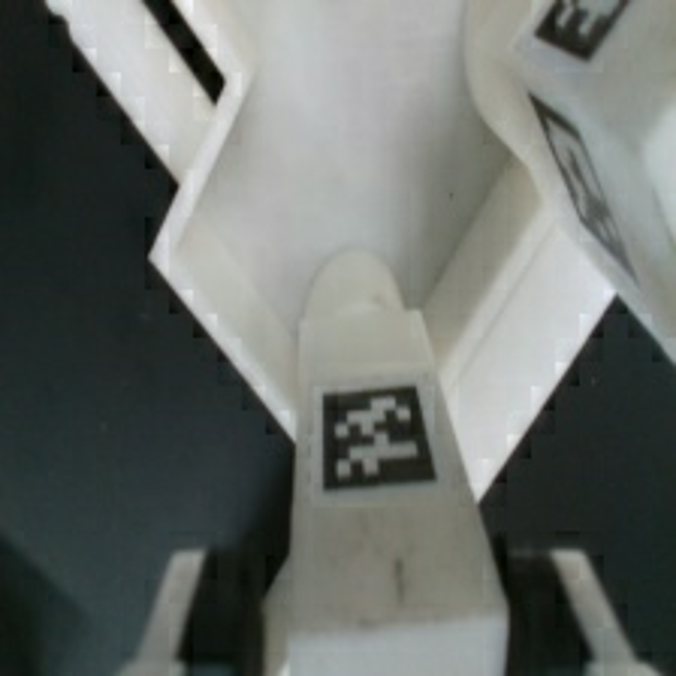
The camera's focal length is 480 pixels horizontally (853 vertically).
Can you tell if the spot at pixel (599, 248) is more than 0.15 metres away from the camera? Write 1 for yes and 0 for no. 0
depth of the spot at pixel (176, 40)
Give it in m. ~0.13 metres
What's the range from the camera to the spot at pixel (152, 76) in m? ~0.12 metres
